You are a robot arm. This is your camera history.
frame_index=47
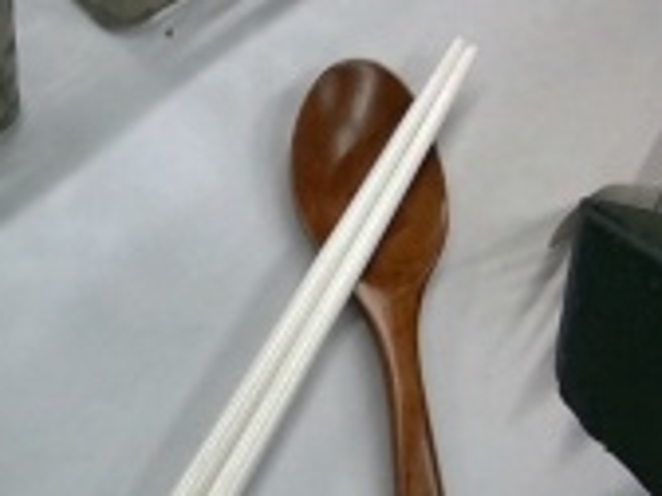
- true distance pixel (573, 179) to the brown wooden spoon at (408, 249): 6.5 cm
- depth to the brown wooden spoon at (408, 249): 22.5 cm
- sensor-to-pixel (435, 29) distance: 27.6 cm
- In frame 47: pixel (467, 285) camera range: 23.6 cm
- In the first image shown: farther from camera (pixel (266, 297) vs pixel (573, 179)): pixel (573, 179)
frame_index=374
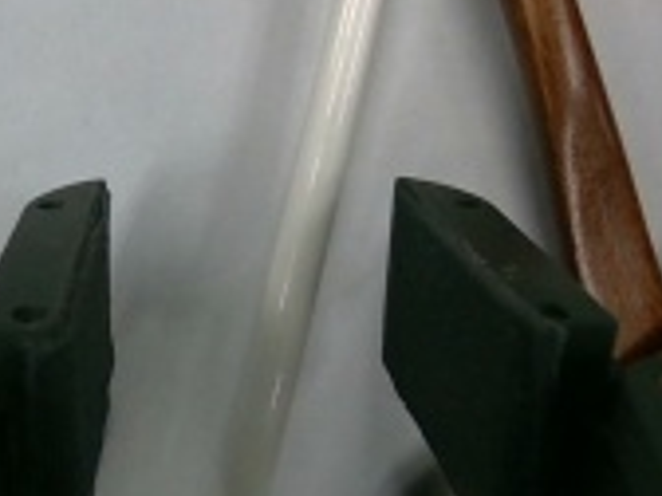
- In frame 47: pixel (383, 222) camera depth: 22.1 cm
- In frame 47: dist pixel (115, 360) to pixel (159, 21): 10.8 cm
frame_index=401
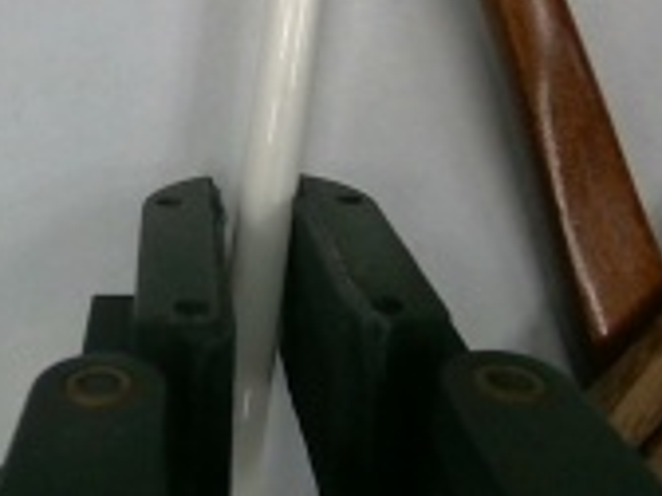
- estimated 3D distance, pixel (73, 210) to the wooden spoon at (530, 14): 6.1 cm
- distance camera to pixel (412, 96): 11.4 cm
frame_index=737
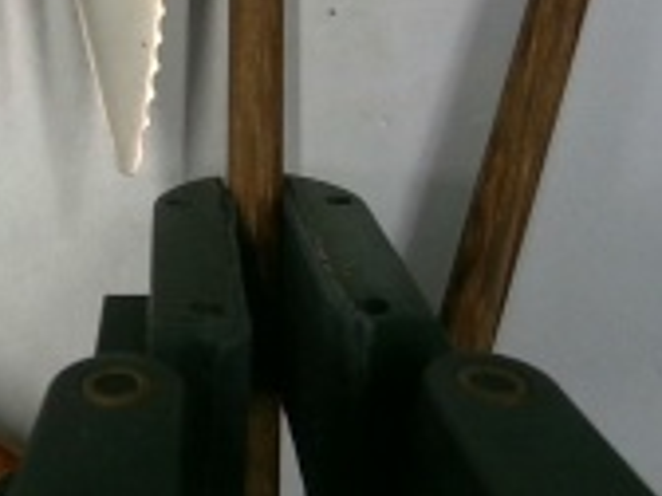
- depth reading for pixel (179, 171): 10.7 cm
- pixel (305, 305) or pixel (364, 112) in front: pixel (305, 305)
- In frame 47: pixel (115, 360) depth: 20.3 cm
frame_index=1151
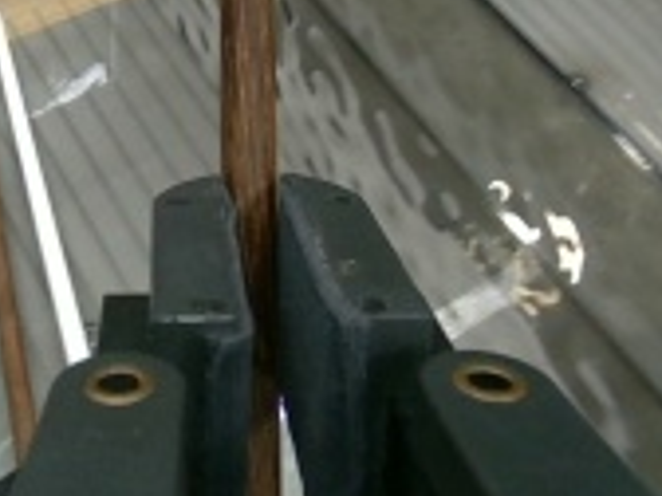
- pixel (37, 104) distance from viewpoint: 26.0 cm
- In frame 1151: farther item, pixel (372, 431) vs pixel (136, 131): pixel (136, 131)
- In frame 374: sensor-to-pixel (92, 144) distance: 11.7 cm
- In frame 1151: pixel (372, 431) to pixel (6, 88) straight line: 21.9 cm
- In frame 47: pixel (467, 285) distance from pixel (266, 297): 5.4 cm
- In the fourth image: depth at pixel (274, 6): 10.6 cm
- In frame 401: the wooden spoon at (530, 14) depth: 10.6 cm
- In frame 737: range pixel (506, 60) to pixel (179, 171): 4.4 cm
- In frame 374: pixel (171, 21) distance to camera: 11.9 cm
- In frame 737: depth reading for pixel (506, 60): 11.3 cm
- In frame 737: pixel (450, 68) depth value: 11.2 cm
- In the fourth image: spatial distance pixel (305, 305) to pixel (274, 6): 4.2 cm
